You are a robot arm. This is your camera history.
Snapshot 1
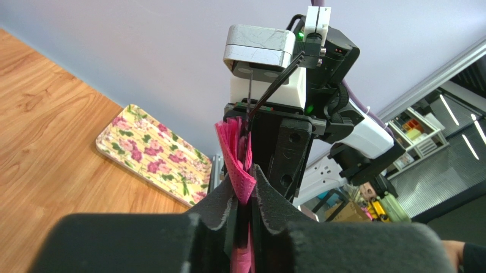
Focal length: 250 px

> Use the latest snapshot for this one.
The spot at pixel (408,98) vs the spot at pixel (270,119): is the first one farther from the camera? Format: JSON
{"value": true}
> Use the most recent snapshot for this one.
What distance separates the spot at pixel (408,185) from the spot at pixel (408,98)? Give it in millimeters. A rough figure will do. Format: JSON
{"value_mm": 4066}
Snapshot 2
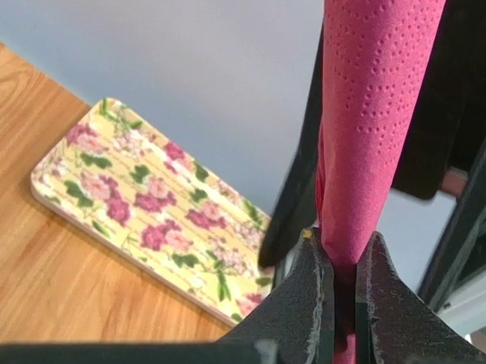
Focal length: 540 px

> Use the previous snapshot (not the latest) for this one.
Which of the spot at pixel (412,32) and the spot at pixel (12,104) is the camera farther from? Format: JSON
{"value": "spot at pixel (412,32)"}
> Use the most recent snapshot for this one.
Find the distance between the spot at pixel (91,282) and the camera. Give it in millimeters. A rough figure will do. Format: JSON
{"value_mm": 549}
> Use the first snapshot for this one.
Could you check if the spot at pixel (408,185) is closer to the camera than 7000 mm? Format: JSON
{"value": true}
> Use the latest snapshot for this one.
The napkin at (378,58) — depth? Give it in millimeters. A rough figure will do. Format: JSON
{"value_mm": 92}
